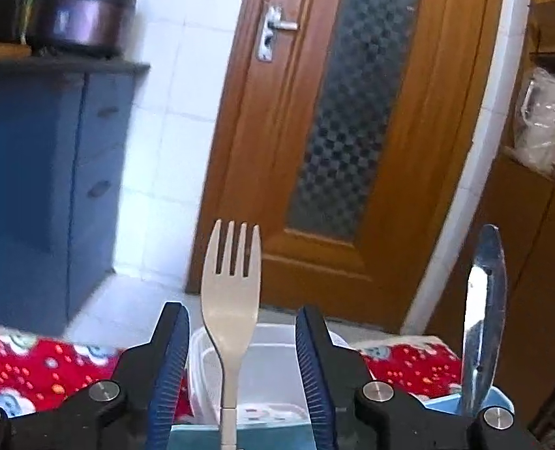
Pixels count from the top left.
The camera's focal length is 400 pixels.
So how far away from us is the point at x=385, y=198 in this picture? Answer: 137.6 cm
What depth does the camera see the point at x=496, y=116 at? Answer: 122.4 cm
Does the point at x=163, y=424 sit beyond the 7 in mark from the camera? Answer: no
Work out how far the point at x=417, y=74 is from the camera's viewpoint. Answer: 122.7 cm
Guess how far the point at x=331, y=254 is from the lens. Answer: 145.0 cm
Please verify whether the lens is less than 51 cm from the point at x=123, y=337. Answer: no
